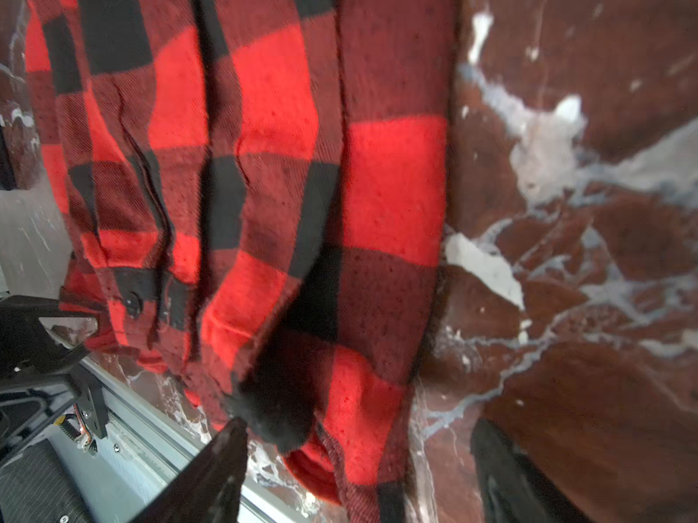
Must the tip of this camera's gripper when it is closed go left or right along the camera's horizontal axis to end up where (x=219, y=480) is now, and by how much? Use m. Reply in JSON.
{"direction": "left", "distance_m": 0.034}

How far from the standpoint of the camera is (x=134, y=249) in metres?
0.15

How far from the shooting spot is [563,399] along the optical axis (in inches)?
3.28

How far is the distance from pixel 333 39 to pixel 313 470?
153 millimetres

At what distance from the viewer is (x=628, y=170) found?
67 mm

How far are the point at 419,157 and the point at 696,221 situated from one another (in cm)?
6.3

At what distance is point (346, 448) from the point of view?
107 mm

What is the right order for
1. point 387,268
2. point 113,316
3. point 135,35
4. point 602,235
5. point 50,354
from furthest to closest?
1. point 50,354
2. point 113,316
3. point 135,35
4. point 387,268
5. point 602,235

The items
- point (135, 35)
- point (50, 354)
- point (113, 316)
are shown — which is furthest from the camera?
point (50, 354)

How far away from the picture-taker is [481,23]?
76 mm

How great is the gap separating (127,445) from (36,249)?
0.24 m

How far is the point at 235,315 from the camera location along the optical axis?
0.11 metres

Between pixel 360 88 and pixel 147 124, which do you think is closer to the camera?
pixel 360 88

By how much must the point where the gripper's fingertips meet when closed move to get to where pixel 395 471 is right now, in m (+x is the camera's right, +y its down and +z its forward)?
(0.016, 0.022, 0.014)

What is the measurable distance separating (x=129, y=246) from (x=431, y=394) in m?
0.16

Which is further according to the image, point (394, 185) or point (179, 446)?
point (179, 446)

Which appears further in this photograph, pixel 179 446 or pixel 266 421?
pixel 179 446

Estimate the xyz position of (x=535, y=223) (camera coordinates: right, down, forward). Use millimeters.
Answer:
(50, -10, 78)

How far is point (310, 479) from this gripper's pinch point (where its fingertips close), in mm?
54

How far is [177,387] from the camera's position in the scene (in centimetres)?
21.9

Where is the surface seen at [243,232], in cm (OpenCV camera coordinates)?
(-4.1, -1.1, 11.7)

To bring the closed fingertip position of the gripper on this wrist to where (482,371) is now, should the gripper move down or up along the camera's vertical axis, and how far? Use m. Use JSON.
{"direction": "up", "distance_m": 0.018}

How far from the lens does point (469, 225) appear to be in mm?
88

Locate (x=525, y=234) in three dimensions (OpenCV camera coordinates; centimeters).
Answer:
(4.9, -0.7, 8.0)

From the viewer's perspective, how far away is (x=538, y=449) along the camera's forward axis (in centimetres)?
9.0

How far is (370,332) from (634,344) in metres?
0.07

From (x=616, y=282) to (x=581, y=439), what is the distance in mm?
45
